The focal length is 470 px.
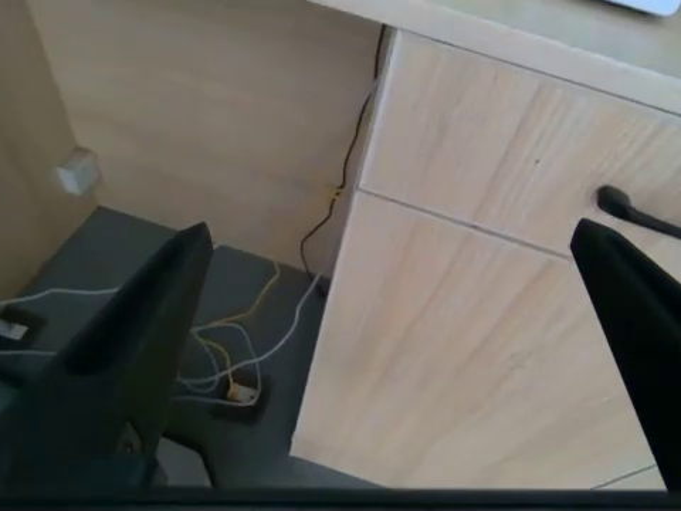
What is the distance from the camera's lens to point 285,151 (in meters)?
1.068

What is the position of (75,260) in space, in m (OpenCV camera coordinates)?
(-0.676, 0.013, 1.211)

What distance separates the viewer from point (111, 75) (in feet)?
3.371

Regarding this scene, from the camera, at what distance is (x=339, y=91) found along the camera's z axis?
90.8 cm

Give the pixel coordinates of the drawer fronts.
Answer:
[586, 314]

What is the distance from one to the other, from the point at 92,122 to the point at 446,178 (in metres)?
1.095

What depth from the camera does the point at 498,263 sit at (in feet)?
1.368

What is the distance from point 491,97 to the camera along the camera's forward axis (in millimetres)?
286

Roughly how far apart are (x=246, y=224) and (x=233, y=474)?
648mm

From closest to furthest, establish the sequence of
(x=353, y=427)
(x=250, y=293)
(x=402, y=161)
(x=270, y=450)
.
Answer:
1. (x=402, y=161)
2. (x=353, y=427)
3. (x=270, y=450)
4. (x=250, y=293)

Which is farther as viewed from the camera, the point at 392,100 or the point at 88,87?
the point at 88,87

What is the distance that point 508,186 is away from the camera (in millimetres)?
341

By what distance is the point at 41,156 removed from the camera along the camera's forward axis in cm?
110.5

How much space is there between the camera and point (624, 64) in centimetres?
25.8

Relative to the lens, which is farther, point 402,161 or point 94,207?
point 94,207

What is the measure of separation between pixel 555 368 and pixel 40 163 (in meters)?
1.166

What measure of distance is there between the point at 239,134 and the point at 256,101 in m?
0.111

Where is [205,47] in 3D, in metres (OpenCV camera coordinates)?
(-0.263, -0.405, 0.911)
